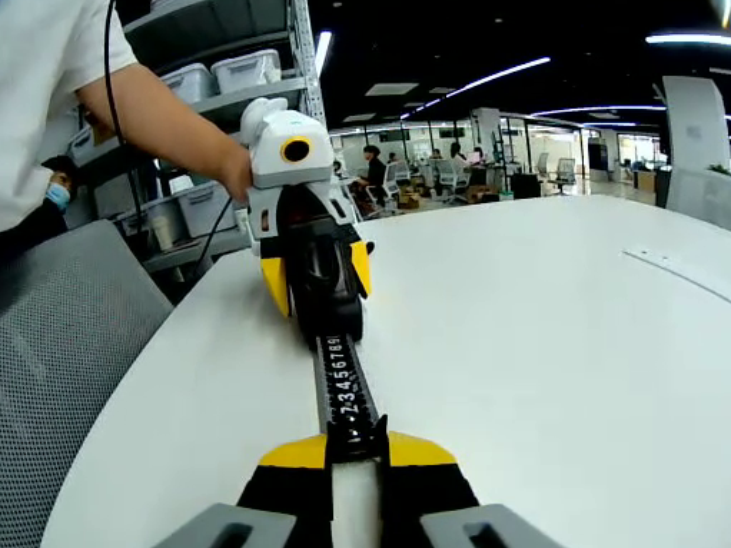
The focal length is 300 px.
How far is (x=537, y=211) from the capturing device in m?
0.568

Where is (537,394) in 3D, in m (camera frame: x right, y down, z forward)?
(0.090, 0.061, 0.130)

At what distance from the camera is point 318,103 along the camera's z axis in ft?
3.075

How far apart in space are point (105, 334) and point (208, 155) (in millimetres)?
230

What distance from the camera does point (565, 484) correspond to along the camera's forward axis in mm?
78

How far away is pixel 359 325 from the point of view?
196 millimetres

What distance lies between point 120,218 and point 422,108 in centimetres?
574.1

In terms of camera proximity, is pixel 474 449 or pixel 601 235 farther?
pixel 601 235

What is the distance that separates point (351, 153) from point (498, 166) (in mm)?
2788

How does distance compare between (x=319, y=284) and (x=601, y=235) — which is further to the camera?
(x=601, y=235)

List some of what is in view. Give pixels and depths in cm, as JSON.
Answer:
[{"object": "blade", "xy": [339, 379], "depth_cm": 14.9}, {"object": "case", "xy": [322, 278], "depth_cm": 18.8}]

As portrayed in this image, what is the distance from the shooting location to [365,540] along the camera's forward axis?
0.251ft

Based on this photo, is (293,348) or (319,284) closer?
(319,284)

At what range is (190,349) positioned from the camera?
0.749ft

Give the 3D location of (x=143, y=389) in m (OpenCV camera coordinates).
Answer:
(-0.171, 0.086, 0.174)

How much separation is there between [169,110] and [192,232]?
111.3cm

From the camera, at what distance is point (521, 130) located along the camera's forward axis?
5049 millimetres

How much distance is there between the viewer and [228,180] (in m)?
0.306
